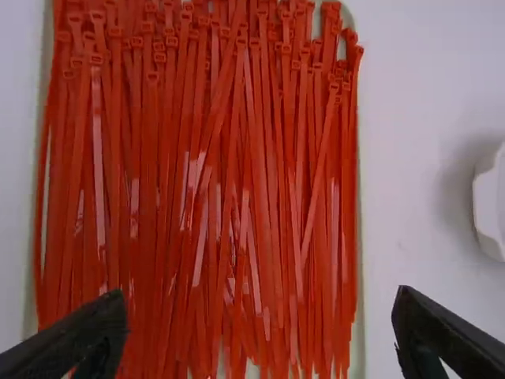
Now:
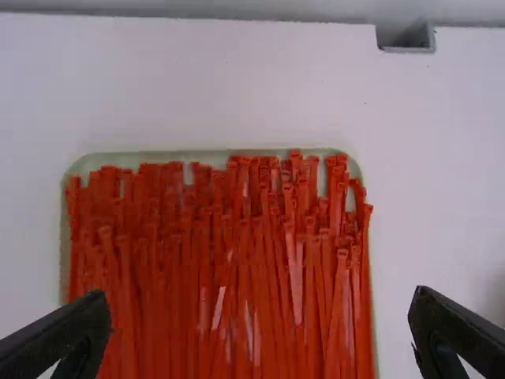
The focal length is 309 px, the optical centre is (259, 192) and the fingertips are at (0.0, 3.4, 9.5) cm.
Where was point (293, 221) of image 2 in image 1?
[289, 49]
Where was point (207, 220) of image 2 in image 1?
[206, 33]
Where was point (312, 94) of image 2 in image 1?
out of view
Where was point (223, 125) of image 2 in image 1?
out of view
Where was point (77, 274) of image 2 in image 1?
[61, 69]
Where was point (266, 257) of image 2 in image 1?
[261, 77]
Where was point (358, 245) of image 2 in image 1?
[348, 83]
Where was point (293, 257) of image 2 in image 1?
[288, 84]
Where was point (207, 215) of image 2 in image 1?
[205, 27]
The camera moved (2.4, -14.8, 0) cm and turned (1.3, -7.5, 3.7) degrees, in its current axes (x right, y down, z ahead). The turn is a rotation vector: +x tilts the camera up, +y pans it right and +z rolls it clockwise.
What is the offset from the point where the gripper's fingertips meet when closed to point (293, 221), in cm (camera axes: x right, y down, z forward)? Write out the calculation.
Same point in image 1: (289, 49)
Lens distortion: small
Corrected for the turn = (289, 49) rotated by (-1.3, 7.5, -3.7) degrees = (321, 52)
Disparity in y = 52 − 221 = -169 px
Pixels from centre = 52 − 192 = -140 px
Depth = (focal length × move down − pixels from centre × move ahead) / disparity = (309 × (-14.8) − (-140) × 0) / (-169) = (-4573.2 − 0) / (-169) = -4573.2 / (-169) = 27.1 cm
Right of the camera = (x − centre x) × depth / focal length = (293 − 259) × 27.1 / 309 = 3.0 cm
Down from the camera = (y − centre y) × depth / focal length = (221 − 192) × 27.1 / 309 = 2.5 cm
Offset = (right, down, depth) − fingertips = (3.0, 2.5, 27.1) − (0.0, 3.4, 9.5) = (3.0, -0.9, 17.6) cm
Would the fingertips close on that exact spot? no
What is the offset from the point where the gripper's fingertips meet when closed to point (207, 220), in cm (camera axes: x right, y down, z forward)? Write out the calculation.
Same point in image 1: (206, 33)
Lens distortion: small
Corrected for the turn = (206, 33) rotated by (-1.3, 7.5, -3.7) degrees = (238, 47)
Disparity in y = 47 − 220 = -173 px
Pixels from centre = 47 − 192 = -145 px
Depth = (focal length × move down − pixels from centre × move ahead) / disparity = (309 × (-14.8) − (-145) × 0) / (-173) = (-4573.2 − 0) / (-173) = -4573.2 / (-173) = 26.4 cm
Right of the camera = (x − centre x) × depth / focal length = (207 − 259) × 26.4 / 309 = -4.4 cm
Down from the camera = (y − centre y) × depth / focal length = (220 − 192) × 26.4 / 309 = 2.4 cm
Offset = (right, down, depth) − fingertips = (-4.4, 2.4, 26.4) − (0.0, 3.4, 9.5) = (-4.4, -1.0, 16.9) cm
Would the fingertips close on that exact spot? no
